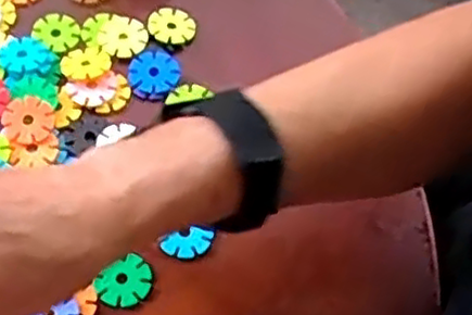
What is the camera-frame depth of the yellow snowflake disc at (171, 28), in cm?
50.1
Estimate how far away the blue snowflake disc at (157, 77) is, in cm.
48.1
